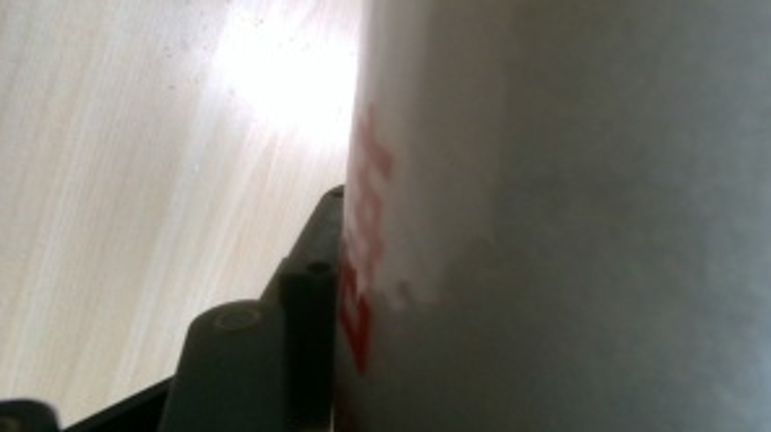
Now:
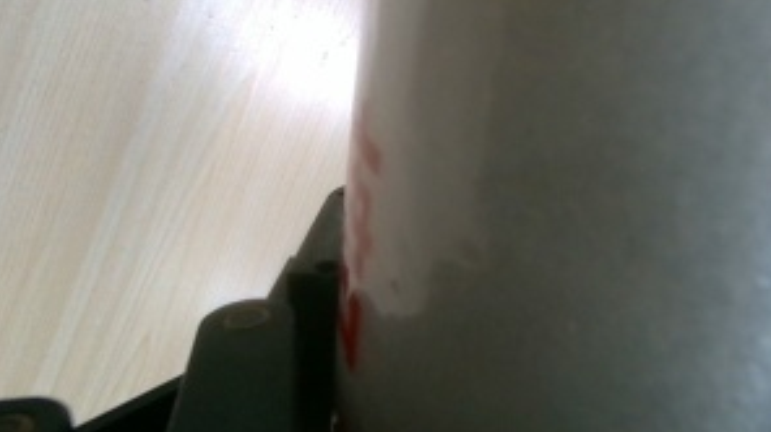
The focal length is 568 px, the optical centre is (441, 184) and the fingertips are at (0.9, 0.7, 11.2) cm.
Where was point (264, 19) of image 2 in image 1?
[281, 86]
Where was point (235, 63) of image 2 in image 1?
[256, 133]
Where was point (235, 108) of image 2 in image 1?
[259, 175]
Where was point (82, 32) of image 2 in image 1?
[113, 129]
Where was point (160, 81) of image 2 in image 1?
[188, 163]
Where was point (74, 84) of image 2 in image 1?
[106, 179]
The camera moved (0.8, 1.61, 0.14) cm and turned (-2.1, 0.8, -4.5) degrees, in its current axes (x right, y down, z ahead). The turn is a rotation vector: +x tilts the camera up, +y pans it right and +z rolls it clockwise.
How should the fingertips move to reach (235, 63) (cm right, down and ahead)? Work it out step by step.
Same point in image 1: (256, 133)
Lens distortion: small
Without the rotation = (256, 133) rotated by (2.1, -0.8, 4.5) degrees = (252, 97)
Shift in y = 97 - 63 = 34 px
Pixels from centre = 97 - 184 = -87 px
Depth = (focal length * move down - pixels from centre * move ahead) / shift = (568 * 1.61 - (-87) * 0.14) / 34 = (914.48 - (-12.18)) / 34 = 926.66 / 34 = 27.3 cm
Right of the camera = (x - centre x) * depth / focal length = (235 - 441) * 27.3 / 568 = -9.9 cm
Down from the camera = (y - centre y) * depth / focal length = (63 - 184) * 27.3 / 568 = -5.8 cm
From the fingertips = (right, down, depth) - fingertips = (-9.9, -5.8, 27.3) - (0.9, 0.7, 11.2) = (-10.8, -6.5, 16.1) cm
Would the fingertips close on that exact spot? no
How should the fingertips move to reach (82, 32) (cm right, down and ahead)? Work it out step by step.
Same point in image 1: (113, 129)
Lens distortion: small
Without the rotation = (113, 129) rotated by (2.1, -0.8, 4.5) degrees = (107, 81)
Shift in y = 81 - 32 = 49 px
Pixels from centre = 81 - 184 = -103 px
Depth = (focal length * move down - pixels from centre * move ahead) / shift = (568 * 1.61 - (-103) * 0.14) / 49 = (914.48 - (-14.42)) / 49 = 928.9 / 49 = 19.0 cm
Right of the camera: about -12.2 cm
Down from the camera: about -5.1 cm
From the fingertips = (right, down, depth) - fingertips = (-12.2, -5.1, 19.0) - (0.9, 0.7, 11.2) = (-13.1, -5.8, 7.8) cm
Would the fingertips close on that exact spot? no
